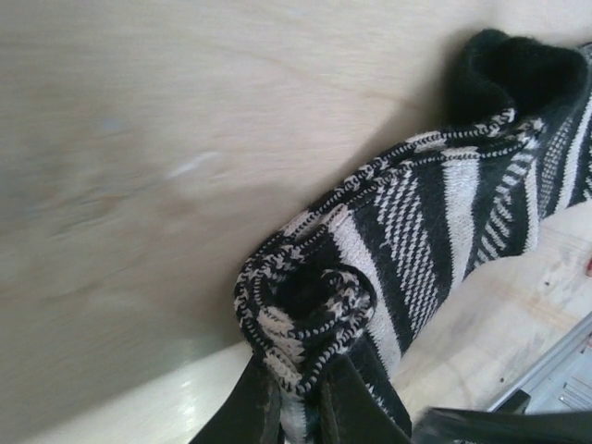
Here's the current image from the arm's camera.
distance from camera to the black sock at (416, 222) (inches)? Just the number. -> 4.2
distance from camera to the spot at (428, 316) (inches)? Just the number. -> 5.3
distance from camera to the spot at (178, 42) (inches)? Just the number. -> 2.5
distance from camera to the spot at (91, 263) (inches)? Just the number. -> 2.7
